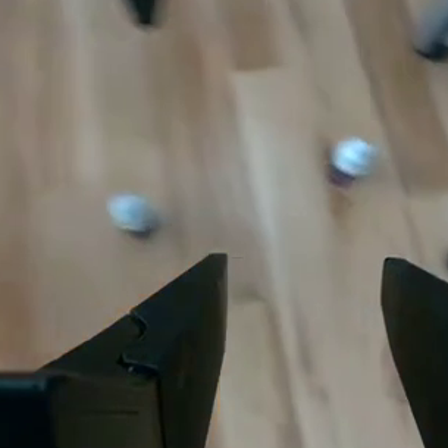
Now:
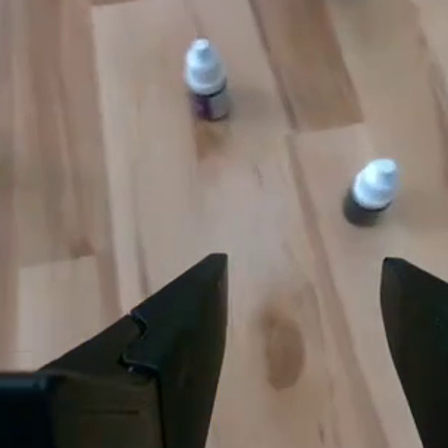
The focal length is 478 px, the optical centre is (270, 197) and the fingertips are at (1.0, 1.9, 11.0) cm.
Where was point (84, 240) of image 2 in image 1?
[251, 288]
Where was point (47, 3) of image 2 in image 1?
[194, 70]
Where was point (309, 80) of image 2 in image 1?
[418, 149]
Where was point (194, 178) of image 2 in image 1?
[333, 238]
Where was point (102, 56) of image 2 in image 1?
[246, 121]
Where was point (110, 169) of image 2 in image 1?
[264, 226]
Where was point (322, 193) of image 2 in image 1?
[433, 253]
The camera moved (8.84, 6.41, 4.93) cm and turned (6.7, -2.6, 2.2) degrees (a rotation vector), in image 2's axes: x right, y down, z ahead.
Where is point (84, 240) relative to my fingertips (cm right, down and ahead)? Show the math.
In image 1: (251, 288)
Lens distortion: small
Corrected for the turn = (251, 288) rotated by (-6.7, 2.6, -2.2) degrees = (277, 348)
Disparity in x = 277 - 84 = 193 px
Pixels from centre = 277 - 270 = 7 px
Depth = (focal length * move right - pixels from centre * move ahead) / disparity = (478 * 8.84 - 7 * 4.93) / 193 = (4225.52 - 34.51) / 193 = 4191.01 / 193 = 21.7 cm
Right of the camera = (x - centre x) * depth / focal length = (84 - 270) * 21.7 / 478 = -8.4 cm
Down from the camera = (y - centre y) * depth / focal length = (240 - 197) * 21.7 / 478 = 2.0 cm
Offset = (right, down, depth) - fingertips = (-8.4, 2.0, 21.7) - (1.0, 1.9, 11.0) = (-9.4, 0.1, 10.7) cm
Between the fingers? no
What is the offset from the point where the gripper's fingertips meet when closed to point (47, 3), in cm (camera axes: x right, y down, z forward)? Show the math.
In image 1: (194, 70)
Lens distortion: small
Corrected for the turn = (194, 70) rotated by (-6.7, 2.6, -2.2) degrees = (214, 131)
Disparity in x = 214 - 47 = 167 px
Pixels from centre = 214 - 270 = -56 px
Depth = (focal length * move right - pixels from centre * move ahead) / disparity = (478 * 8.84 - (-56) * 4.93) / 167 = (4225.52 - (-276.08)) / 167 = 4501.6 / 167 = 27.0 cm
Right of the camera ≈ -12.8 cm
Down from the camera ≈ -11.1 cm
Offset = (right, down, depth) - fingertips = (-12.8, -11.1, 27.0) - (1.0, 1.9, 11.0) = (-13.8, -13.0, 16.0) cm
Between the fingers? no
